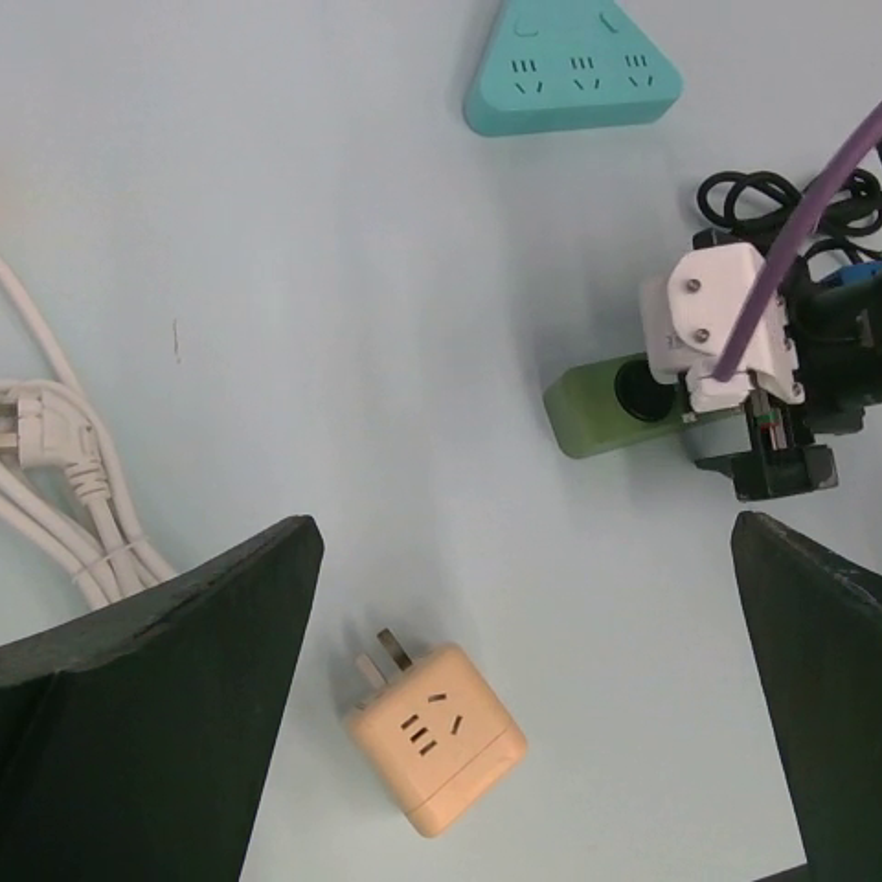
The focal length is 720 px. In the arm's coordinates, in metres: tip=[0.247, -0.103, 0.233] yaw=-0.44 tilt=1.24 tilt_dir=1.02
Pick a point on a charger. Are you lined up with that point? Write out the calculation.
Charger: at (434, 730)
Going straight down, the gripper lands at: (389, 630)
Error right in the image ≈ 0.015 m
Error up in the image ≈ -0.045 m
Image right, in the arm's axes = (cos(yaw), sin(yaw)) = (cos(-0.44), sin(-0.44)) = (0.905, -0.426)
Image up, in the arm's axes = (-sin(yaw), cos(yaw)) = (0.426, 0.905)
Move = error right × image right + error up × image up = 0.015 × (0.905, -0.426) + (-0.045) × (0.426, 0.905) = (-0.006, -0.047) m
Target = tip + move = (0.247, -0.103) + (-0.006, -0.047) = (0.241, -0.150) m
Distance to move = √((-0.006)² + (-0.047)²) = 0.047 m
Lined up (within 0.02 m)? 0.047 ≥ 0.02, so no
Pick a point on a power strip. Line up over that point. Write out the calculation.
Power strip: at (568, 65)
Going straight down, the gripper lands at: (389, 630)
Error right in the image ≈ 0.087 m
Error up in the image ≈ 0.350 m
Image right, in the arm's axes = (cos(yaw), sin(yaw)) = (cos(-0.44), sin(-0.44)) = (0.905, -0.426)
Image up, in the arm's axes = (-sin(yaw), cos(yaw)) = (0.426, 0.905)
Move = error right × image right + error up × image up = 0.087 × (0.905, -0.426) + 0.350 × (0.426, 0.905) = (0.228, 0.280) m
Target = tip + move = (0.247, -0.103) + (0.228, 0.280) = (0.475, 0.177) m
Distance to move = √(0.228² + 0.280²) = 0.361 m
Already lined up (within 0.02 m)? 0.361 ≥ 0.02, so no
